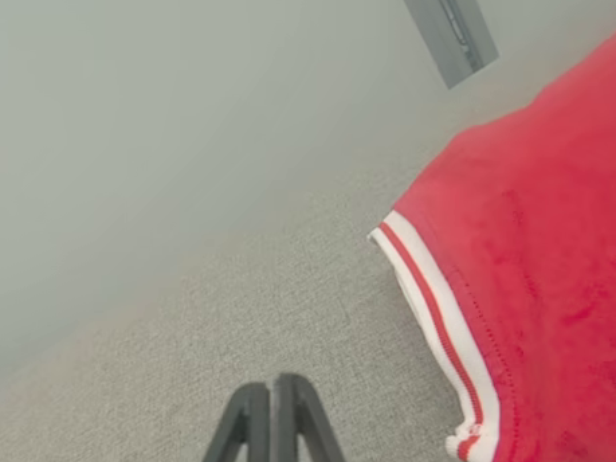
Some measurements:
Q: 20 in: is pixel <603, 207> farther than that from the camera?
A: no
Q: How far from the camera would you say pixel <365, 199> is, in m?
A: about 0.408 m
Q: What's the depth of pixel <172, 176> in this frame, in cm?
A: about 80.7 cm
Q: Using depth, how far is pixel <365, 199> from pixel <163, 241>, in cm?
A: about 48.1 cm
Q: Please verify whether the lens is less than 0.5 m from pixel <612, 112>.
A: yes
